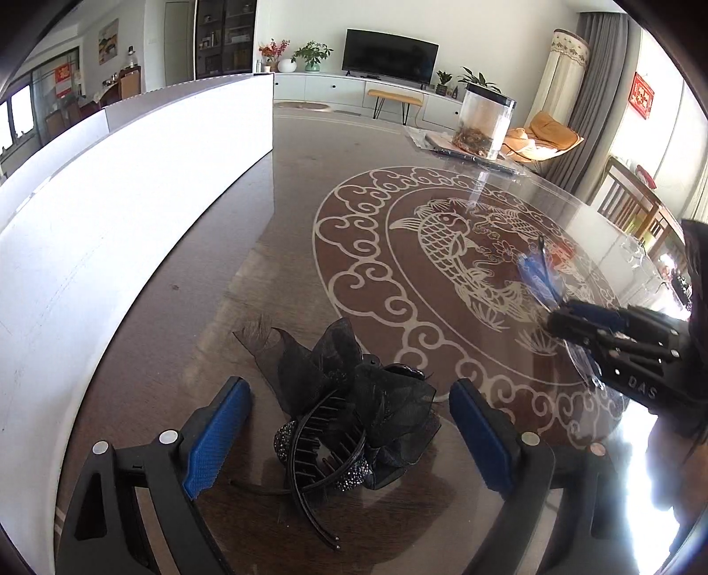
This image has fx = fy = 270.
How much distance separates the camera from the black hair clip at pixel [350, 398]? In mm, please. 101
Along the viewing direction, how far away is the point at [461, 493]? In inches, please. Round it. 4
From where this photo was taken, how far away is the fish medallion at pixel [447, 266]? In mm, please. 191
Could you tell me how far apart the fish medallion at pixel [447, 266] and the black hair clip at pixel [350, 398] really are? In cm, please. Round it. 13
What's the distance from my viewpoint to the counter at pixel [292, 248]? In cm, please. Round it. 18
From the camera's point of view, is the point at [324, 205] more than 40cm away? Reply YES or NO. NO
